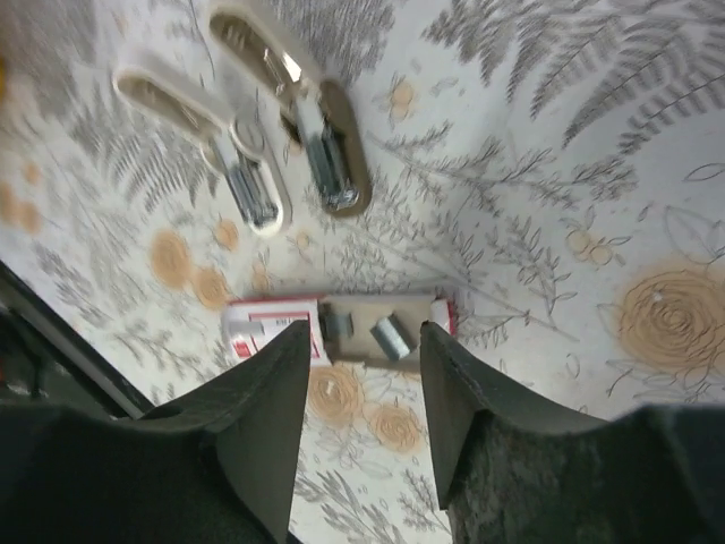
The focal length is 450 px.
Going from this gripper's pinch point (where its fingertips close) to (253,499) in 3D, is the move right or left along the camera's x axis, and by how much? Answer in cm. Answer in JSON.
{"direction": "left", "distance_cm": 1.8}

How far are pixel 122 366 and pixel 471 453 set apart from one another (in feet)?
1.13

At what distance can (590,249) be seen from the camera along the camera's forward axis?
0.604ft

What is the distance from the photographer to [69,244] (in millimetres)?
353

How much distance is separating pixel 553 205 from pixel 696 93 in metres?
0.06

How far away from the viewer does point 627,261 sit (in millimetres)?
179

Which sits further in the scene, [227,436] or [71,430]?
[227,436]

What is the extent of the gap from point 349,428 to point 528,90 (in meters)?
0.20

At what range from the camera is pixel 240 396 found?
3.28 inches

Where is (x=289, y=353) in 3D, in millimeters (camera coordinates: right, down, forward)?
(-19, 19, 110)

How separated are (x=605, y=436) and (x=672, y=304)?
0.17 meters

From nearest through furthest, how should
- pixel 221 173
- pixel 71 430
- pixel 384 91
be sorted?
pixel 71 430, pixel 384 91, pixel 221 173

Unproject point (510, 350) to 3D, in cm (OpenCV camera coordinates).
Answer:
(6.7, 3.4, 20.5)

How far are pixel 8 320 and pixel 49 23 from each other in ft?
0.88

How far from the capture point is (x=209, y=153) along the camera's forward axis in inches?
9.52

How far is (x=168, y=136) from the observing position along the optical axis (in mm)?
286

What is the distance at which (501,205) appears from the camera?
19.8 cm

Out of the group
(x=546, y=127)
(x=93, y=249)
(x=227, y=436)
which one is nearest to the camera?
(x=227, y=436)

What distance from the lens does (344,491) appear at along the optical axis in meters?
0.26

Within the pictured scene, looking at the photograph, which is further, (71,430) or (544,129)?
(544,129)

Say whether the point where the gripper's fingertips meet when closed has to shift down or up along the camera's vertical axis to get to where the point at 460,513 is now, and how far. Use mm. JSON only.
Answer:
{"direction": "down", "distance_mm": 27}

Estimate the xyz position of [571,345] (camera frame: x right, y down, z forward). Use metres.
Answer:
(0.090, 0.030, 0.193)

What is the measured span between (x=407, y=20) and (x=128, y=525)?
0.22m

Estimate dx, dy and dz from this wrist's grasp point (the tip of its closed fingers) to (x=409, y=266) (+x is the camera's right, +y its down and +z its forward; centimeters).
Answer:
(2.2, -2.4, 7.3)

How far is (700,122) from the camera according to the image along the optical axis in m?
0.16

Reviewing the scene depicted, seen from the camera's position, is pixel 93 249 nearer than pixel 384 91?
No

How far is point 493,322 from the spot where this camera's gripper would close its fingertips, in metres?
0.08
